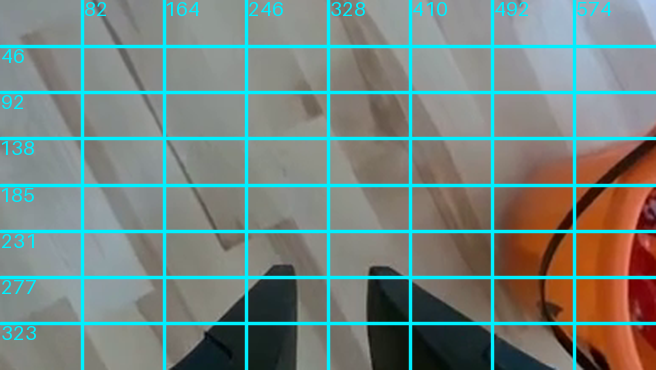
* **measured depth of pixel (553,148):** 35.5 centimetres
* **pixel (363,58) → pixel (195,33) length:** 9.8 centimetres
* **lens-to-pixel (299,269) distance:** 31.9 centimetres
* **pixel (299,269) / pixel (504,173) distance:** 13.9 centimetres
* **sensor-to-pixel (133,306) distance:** 29.8 centimetres
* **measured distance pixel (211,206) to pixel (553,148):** 21.4 centimetres
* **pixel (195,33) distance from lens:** 30.8 centimetres
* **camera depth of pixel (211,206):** 30.8 centimetres
